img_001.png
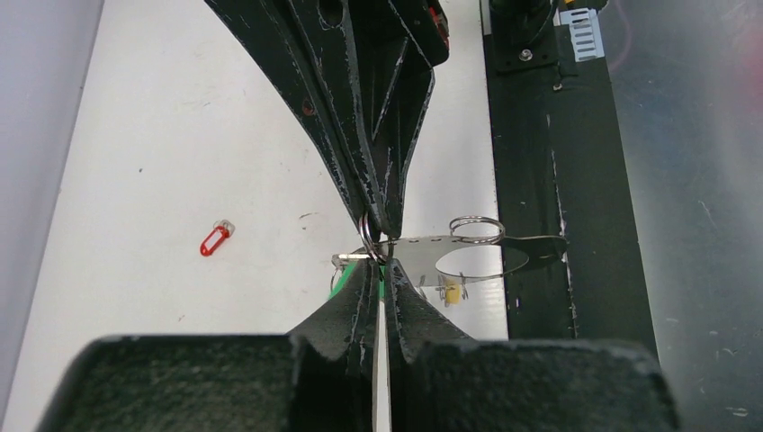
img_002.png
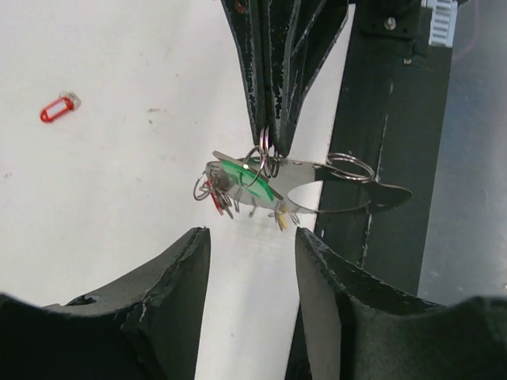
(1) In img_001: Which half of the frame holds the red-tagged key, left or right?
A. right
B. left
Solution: B
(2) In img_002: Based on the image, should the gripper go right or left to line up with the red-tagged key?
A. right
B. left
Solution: B
